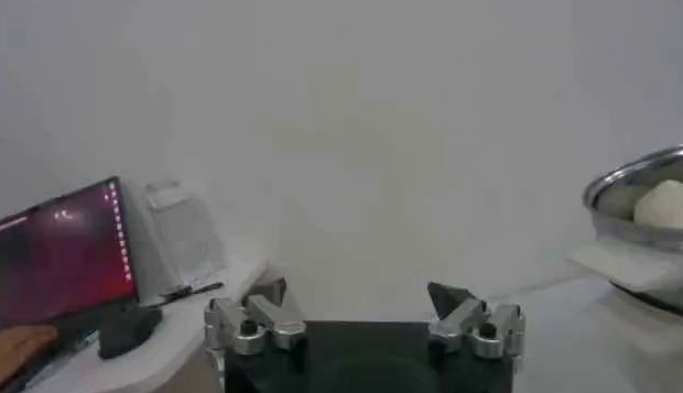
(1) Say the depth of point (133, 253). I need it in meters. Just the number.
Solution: 0.742
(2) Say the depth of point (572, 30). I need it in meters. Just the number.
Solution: 0.562
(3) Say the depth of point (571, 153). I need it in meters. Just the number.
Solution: 0.600
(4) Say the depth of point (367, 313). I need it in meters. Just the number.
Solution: 0.710
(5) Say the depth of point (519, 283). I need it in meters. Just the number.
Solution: 0.657
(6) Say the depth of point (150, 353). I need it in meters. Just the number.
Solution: 0.439
